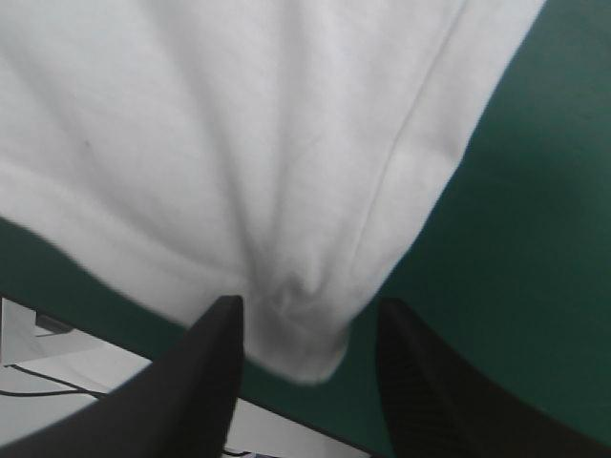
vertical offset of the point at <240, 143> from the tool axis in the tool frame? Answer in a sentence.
In the gripper's frame, the point at <240, 143> sits relative to its pointing line, up or down, at 0.047 m up.

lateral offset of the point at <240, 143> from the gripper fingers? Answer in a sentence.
Taken left-right from the claw, the point at <240, 143> is located 0.017 m left.

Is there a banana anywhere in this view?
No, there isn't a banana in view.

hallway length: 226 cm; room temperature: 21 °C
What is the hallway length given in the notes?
226 cm

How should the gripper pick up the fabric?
Pinch a fold gently and lift slowly.

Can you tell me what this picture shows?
A piece of white cloth lies wrinkled on a dark green surface, with two dark gripper fingers reaching toward it and a thin dark cable over a pale area in the lower left corner.

